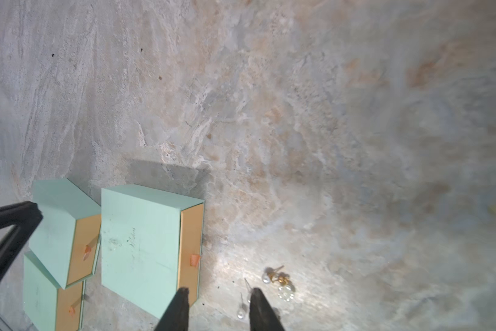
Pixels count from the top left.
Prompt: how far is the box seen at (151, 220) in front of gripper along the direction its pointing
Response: approximately 0.072 m

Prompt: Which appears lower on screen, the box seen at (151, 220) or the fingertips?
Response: the fingertips

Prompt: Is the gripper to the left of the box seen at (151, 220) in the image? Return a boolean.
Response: false

